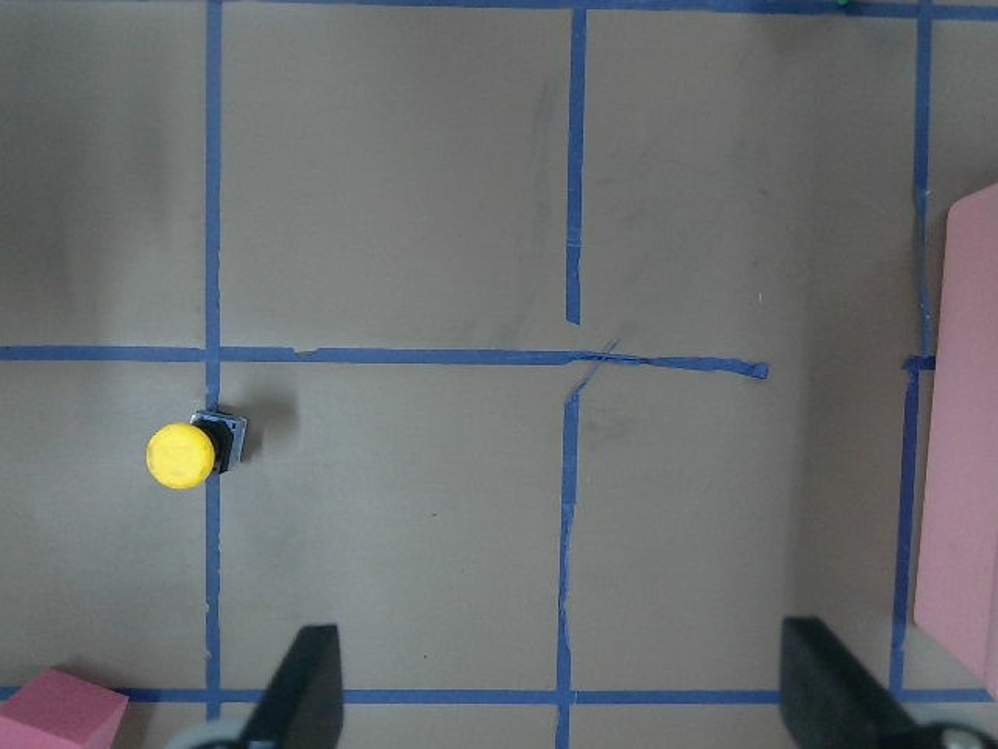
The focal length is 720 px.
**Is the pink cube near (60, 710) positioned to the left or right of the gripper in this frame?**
left

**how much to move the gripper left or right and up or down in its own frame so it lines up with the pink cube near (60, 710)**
11.7in to the left, 7.3in down

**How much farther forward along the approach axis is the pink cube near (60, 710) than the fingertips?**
roughly 11.0in

